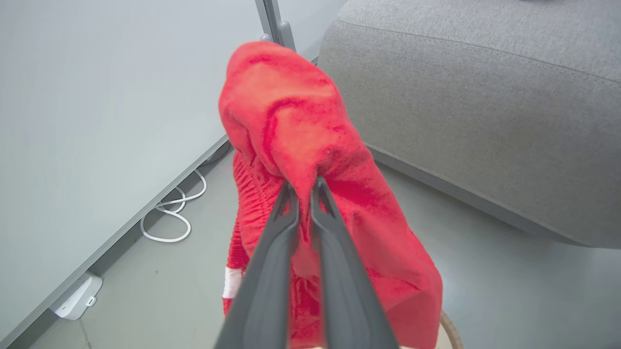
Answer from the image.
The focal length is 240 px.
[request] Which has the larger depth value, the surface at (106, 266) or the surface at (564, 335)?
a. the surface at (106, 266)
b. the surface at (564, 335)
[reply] a
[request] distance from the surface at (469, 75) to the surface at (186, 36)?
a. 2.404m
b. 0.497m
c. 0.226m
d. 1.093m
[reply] b
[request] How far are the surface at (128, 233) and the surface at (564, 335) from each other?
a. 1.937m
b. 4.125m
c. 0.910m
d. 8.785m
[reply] c
